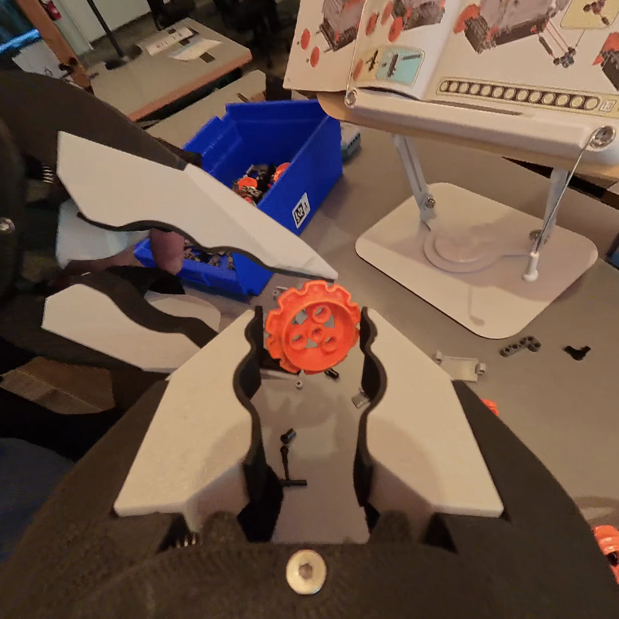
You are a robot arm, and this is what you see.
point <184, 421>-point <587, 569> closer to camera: Point <587, 569>
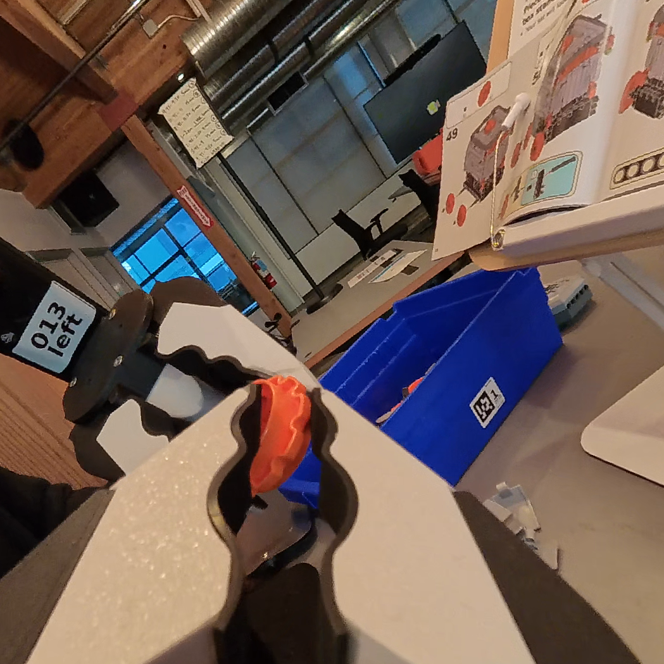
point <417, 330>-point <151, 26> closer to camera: Point <417, 330>
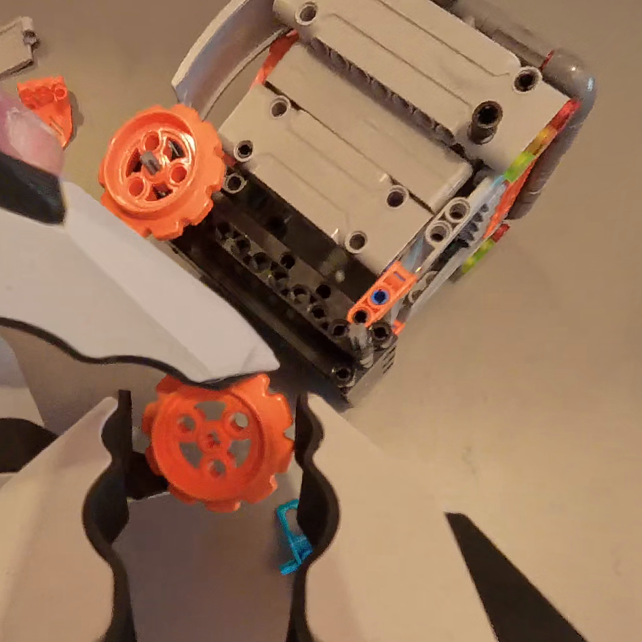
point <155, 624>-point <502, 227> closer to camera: Point <155, 624>
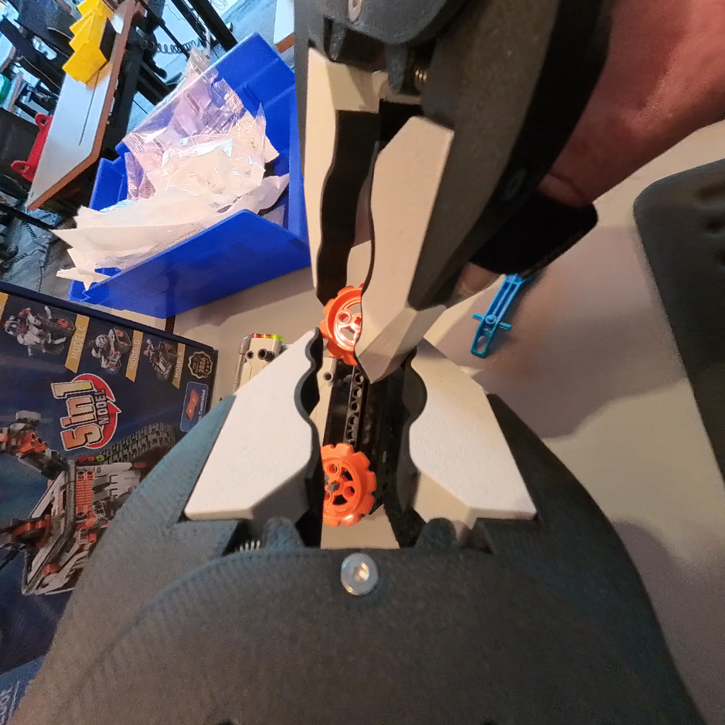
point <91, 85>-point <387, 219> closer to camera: Point <387, 219>
